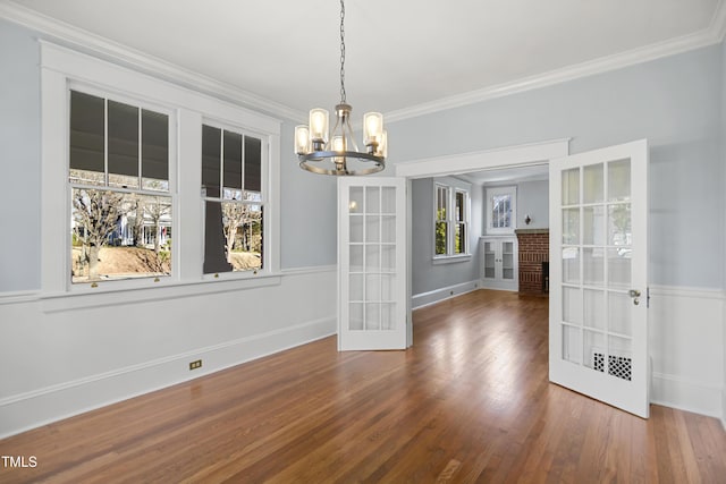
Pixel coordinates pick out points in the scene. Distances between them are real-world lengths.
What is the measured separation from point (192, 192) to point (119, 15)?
1.50m

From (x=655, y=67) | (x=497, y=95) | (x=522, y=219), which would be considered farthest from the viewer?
(x=522, y=219)

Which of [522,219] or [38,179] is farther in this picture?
[522,219]

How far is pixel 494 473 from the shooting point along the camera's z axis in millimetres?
2141

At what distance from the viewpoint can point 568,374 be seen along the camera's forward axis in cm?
331

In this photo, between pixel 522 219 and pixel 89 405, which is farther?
pixel 522 219

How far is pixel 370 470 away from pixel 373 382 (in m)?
1.31

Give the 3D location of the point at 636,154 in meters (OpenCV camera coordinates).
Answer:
(2.10, -0.67, 2.87)

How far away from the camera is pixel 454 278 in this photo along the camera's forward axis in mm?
8477

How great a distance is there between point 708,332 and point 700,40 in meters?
2.30

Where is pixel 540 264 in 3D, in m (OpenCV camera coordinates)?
(4.10, 0.52, 8.64)

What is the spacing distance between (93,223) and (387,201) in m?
2.96

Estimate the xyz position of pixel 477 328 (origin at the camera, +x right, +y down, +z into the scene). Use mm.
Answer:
(1691, 1279, 5551)

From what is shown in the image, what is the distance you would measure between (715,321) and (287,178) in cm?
428

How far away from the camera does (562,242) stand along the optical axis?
11.2 ft

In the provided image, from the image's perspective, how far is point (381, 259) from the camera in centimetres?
464

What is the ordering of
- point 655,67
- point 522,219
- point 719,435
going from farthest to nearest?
point 522,219 > point 655,67 > point 719,435

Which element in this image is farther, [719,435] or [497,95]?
[497,95]

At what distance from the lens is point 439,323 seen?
5.86m

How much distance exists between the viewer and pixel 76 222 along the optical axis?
2986 millimetres

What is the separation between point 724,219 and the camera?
9.14 feet

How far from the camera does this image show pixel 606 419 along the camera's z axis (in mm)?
2758

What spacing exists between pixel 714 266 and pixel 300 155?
326cm
